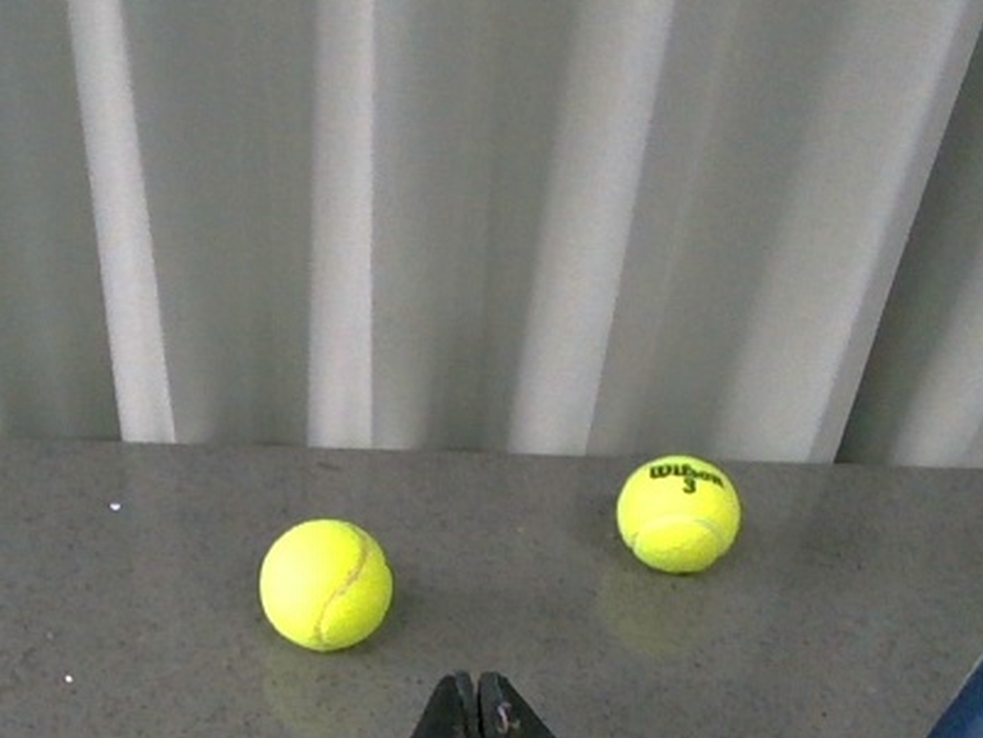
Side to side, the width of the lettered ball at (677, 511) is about 6.8 cm.
